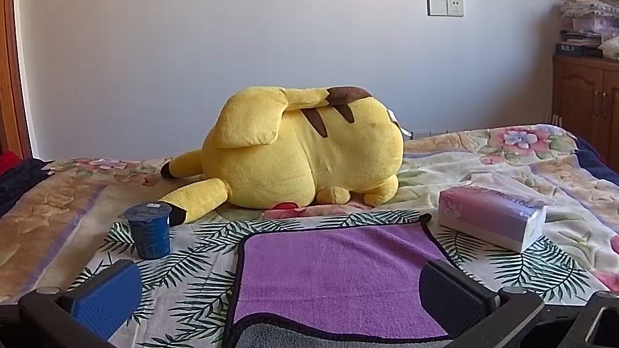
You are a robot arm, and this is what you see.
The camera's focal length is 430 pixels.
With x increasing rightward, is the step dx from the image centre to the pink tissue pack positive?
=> yes
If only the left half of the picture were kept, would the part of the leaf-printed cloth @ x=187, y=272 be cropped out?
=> no
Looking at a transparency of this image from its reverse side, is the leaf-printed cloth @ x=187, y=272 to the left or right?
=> right
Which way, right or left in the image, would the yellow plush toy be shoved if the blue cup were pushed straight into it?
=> right
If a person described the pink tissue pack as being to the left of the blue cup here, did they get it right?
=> no
